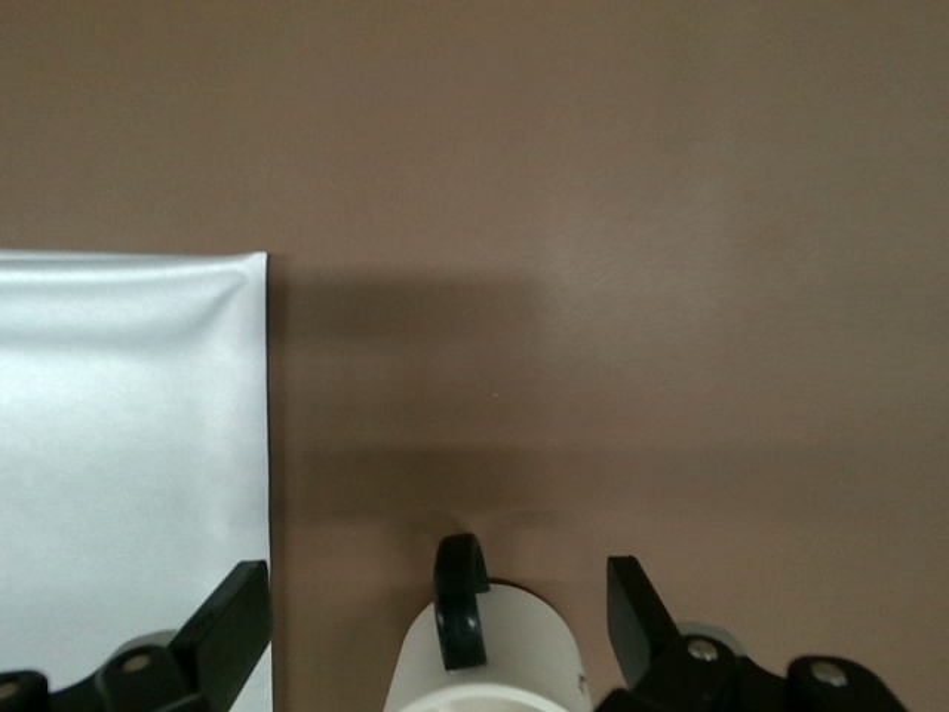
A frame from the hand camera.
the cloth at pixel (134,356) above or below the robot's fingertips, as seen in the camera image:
above
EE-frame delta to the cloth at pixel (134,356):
left by 16.3 cm / up by 4.6 cm / forward by 13.3 cm
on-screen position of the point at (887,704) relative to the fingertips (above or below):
below
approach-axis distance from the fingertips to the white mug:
4.8 cm
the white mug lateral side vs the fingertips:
right
